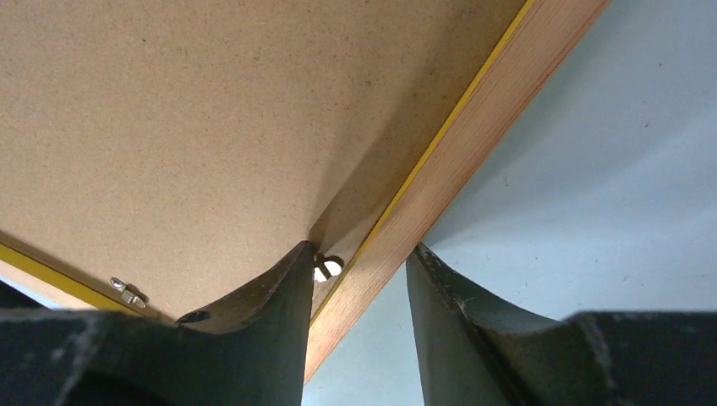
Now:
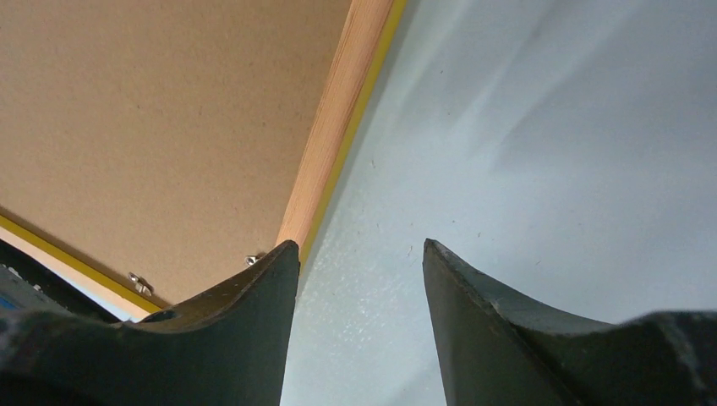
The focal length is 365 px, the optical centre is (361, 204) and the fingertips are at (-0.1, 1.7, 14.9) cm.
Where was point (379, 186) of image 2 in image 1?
[506, 210]
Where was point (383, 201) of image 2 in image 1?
[505, 229]
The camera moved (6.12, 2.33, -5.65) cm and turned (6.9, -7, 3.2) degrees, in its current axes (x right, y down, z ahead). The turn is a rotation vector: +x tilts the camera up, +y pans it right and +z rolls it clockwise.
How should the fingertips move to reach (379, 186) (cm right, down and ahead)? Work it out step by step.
In image 1: (506, 210)
Lens distortion: small
Corrected for the turn = (506, 210) rotated by (-6.9, 7, -3.2) degrees = (563, 246)
Disparity in x = 563 - 379 = 184 px
Pixels from centre = 563 - 361 = 202 px
Depth = (focal length · move right - pixels from centre · move ahead) / disparity = (365 · 6.12 - 202 · (-5.65)) / 184 = (2233.8 - (-1141.3)) / 184 = 3375.1 / 184 = 18.3 cm
Right of the camera = (x - centre x) · depth / focal length = (379 - 361) · 18.3 / 365 = 0.9 cm
Down from the camera = (y - centre y) · depth / focal length = (186 - 204) · 18.3 / 365 = -0.9 cm
Offset = (right, down, depth) - fingertips = (0.9, -0.9, 18.3) - (-0.1, 1.7, 14.9) = (1.0, -2.6, 3.4) cm
Is that point where the fingertips would close? no
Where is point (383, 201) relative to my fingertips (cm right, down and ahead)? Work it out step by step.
In image 1: (505, 229)
Lens distortion: small
Corrected for the turn = (505, 229) rotated by (-6.9, 7, -3.2) degrees = (565, 267)
Disparity in x = 565 - 383 = 182 px
Pixels from centre = 565 - 361 = 204 px
Depth = (focal length · move right - pixels from centre · move ahead) / disparity = (365 · 6.12 - 204 · (-5.65)) / 182 = (2233.8 - (-1152.6)) / 182 = 3386.4 / 182 = 18.6 cm
Right of the camera = (x - centre x) · depth / focal length = (383 - 361) · 18.6 / 365 = 1.1 cm
Down from the camera = (y - centre y) · depth / focal length = (201 - 204) · 18.6 / 365 = -0.2 cm
Offset = (right, down, depth) - fingertips = (1.1, -0.2, 18.6) - (-0.1, 1.7, 14.9) = (1.2, -1.9, 3.7) cm
Is that point where the fingertips would close? no
